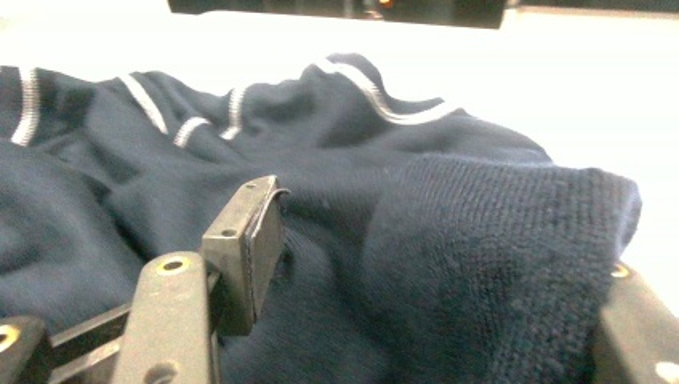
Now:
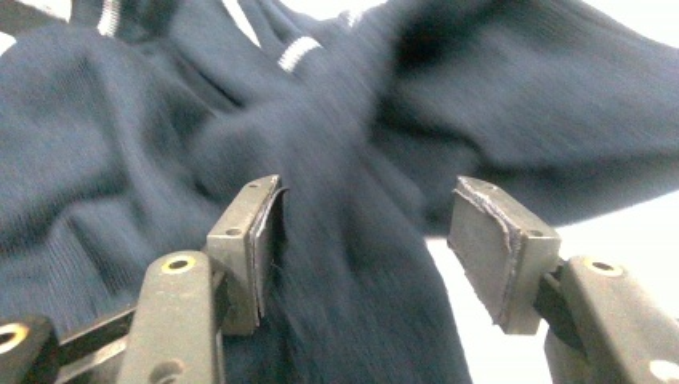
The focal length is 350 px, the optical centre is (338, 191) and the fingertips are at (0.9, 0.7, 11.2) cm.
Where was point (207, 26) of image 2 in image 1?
[116, 115]
